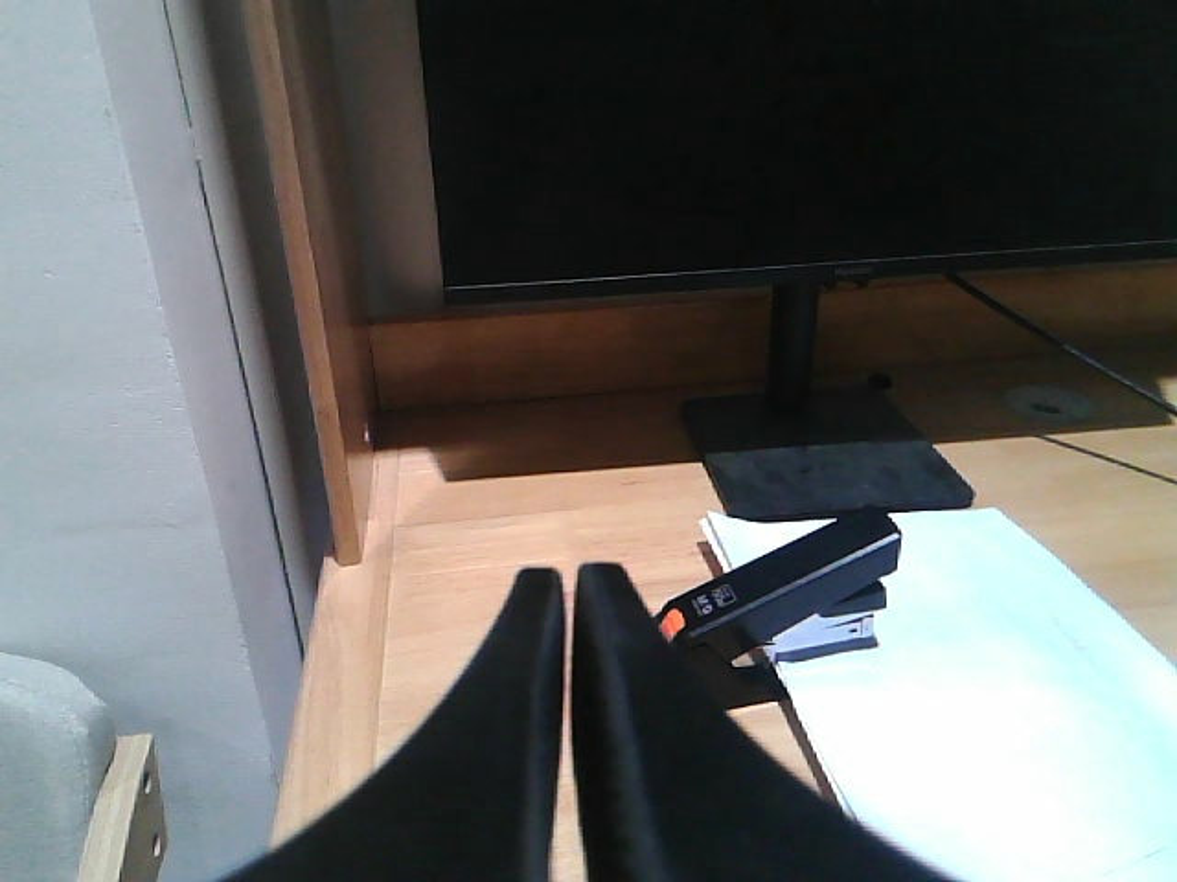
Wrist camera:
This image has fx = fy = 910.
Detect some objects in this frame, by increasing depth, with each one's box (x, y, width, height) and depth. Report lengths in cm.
- white paper sheet: [704, 509, 473, 373], 44.6 cm
- black stapler: [657, 511, 244, 198], 45.7 cm
- gray chair: [0, 654, 166, 228], 51.6 cm
- black computer monitor: [417, 0, 760, 518], 54.0 cm

